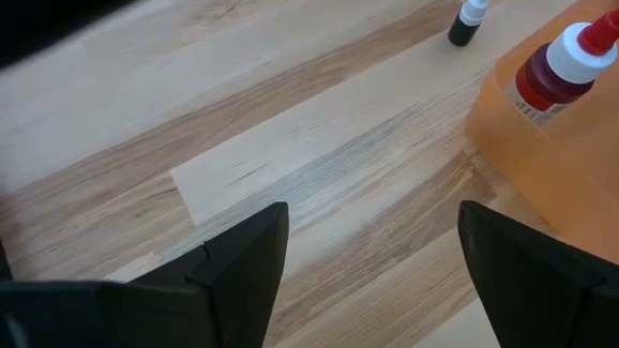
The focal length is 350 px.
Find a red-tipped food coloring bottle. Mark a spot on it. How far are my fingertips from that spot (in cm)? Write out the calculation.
Where the fingertips would meet: at (377, 219), depth ≈ 11.0 cm
Red-tipped food coloring bottle: at (558, 74), depth ≈ 17.6 cm
Ahead = object depth - fingertip depth = 17.6 - 11.0 = 6.6 cm
Right of the fingertips ≈ 9.9 cm
Down from the fingertips ≈ -6.2 cm
Distance = √(ahead² + right² + down²) = √(6.6² + 9.9² + (-6.2)²) = 13.4 cm
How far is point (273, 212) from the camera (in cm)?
9.7
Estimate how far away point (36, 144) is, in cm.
23.5
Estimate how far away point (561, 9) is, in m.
0.302
